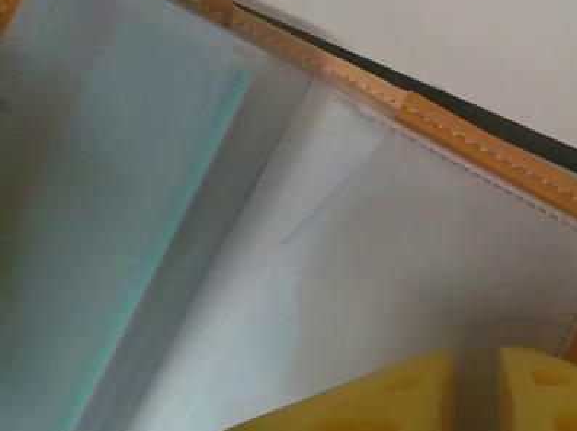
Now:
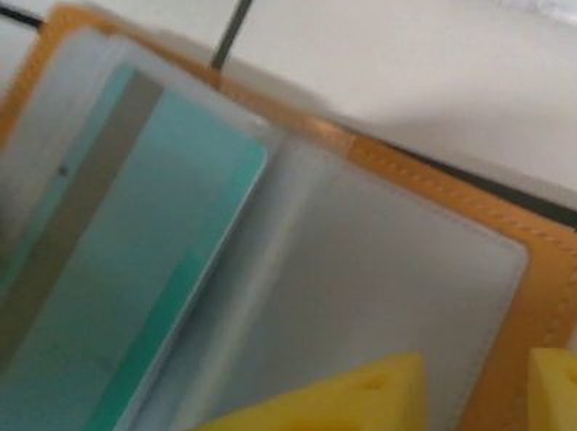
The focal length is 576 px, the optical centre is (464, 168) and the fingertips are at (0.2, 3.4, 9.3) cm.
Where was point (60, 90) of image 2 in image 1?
[32, 18]
